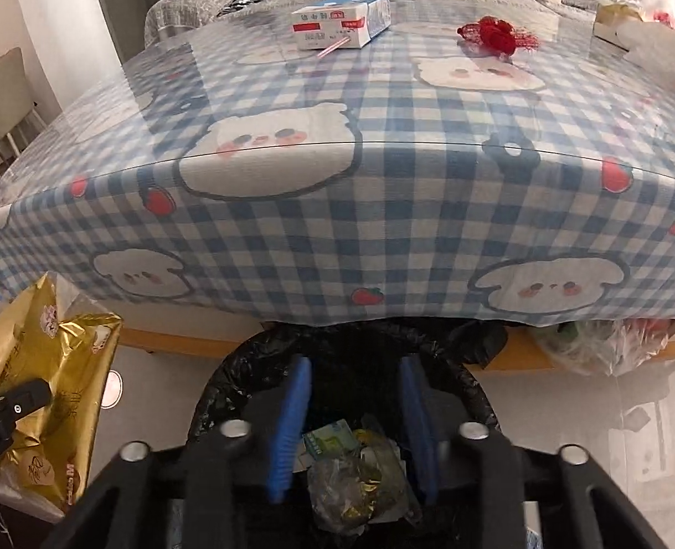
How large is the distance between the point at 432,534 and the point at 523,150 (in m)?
0.327

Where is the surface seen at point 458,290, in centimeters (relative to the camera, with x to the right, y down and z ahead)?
(8.6, 1.1, 23.2)

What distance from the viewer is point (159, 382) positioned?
606 millimetres

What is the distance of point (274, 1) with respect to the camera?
967 mm

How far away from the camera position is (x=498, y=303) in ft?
0.786

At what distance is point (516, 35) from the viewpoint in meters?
0.221

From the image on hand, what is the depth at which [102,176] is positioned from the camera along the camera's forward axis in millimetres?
189

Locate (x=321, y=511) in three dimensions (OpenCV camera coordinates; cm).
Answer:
(-2.5, 30.3, 36.1)

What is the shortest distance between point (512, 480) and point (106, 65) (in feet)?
11.195

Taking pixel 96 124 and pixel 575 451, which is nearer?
pixel 575 451

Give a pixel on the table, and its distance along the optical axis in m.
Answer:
(350, 230), 0.195 m

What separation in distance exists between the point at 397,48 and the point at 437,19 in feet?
0.568

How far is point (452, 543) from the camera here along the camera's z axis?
201mm

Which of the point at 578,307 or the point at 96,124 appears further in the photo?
the point at 96,124

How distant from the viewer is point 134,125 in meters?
0.236

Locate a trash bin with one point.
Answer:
[217,396]

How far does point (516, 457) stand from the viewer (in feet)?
0.200

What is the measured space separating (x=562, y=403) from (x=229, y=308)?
55.7cm
